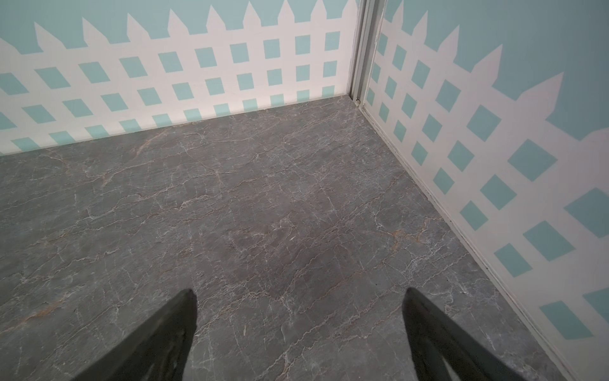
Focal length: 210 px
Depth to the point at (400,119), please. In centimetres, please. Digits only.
39.5
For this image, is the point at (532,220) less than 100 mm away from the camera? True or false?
False
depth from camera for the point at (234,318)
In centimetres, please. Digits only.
21.2
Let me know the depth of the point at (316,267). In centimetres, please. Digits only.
24.1
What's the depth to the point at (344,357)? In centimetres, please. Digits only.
19.2
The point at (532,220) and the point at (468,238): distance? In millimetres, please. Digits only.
88
